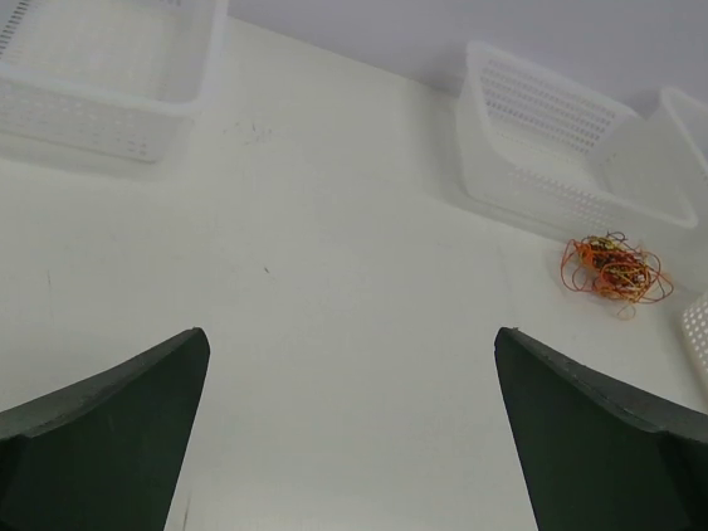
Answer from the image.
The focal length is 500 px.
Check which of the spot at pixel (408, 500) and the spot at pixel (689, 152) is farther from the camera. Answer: It would be the spot at pixel (689, 152).
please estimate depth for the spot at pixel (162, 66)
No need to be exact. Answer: It's about 59 centimeters away.
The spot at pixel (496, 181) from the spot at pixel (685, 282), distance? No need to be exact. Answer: I'd say 37 centimeters.
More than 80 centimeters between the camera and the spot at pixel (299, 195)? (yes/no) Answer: no
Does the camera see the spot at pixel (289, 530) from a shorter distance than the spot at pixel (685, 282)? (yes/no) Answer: yes
